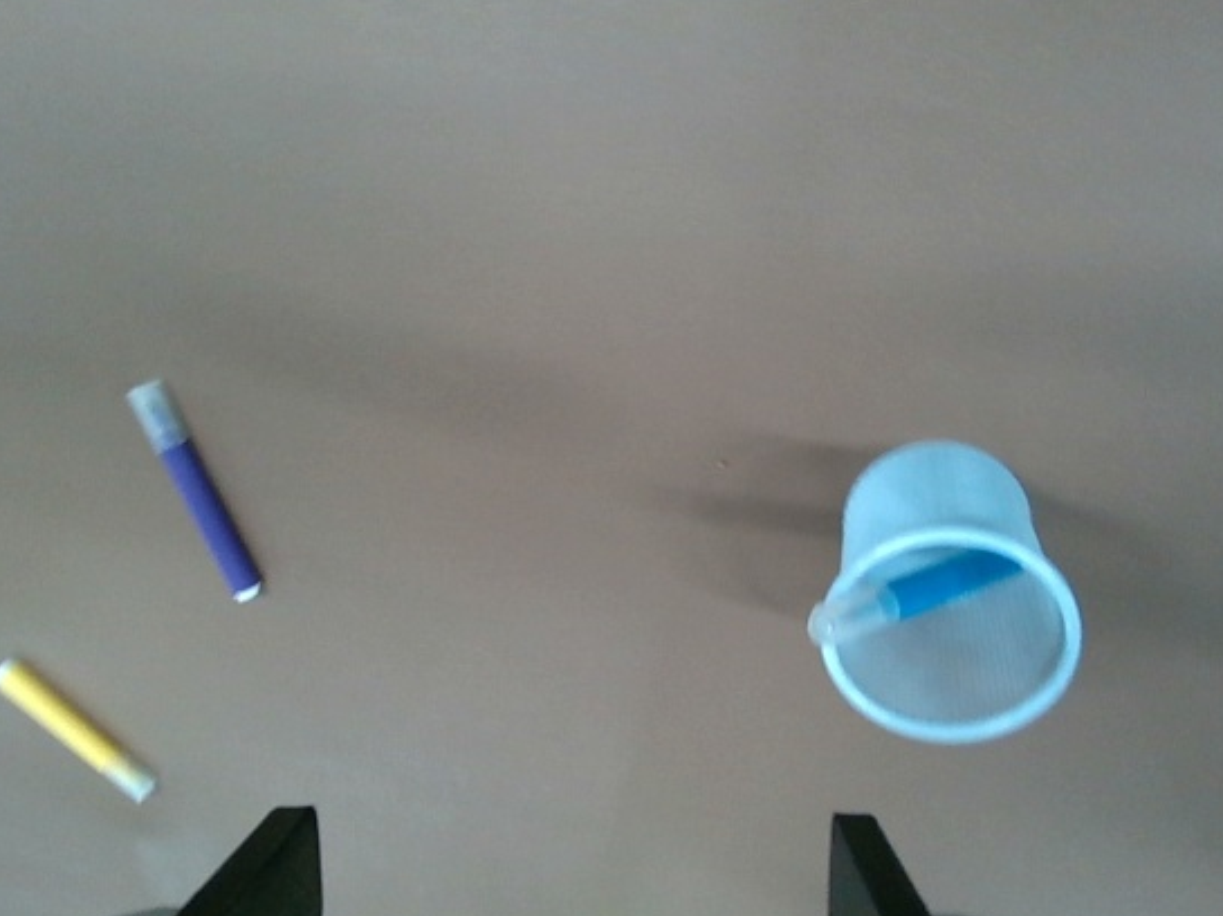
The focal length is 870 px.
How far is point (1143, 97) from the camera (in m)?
0.306
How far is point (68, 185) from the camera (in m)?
0.424
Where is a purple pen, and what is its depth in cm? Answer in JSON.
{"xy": [153, 407], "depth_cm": 46.3}
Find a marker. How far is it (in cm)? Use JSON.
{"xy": [19, 683], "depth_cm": 59.8}
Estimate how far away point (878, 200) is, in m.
0.341
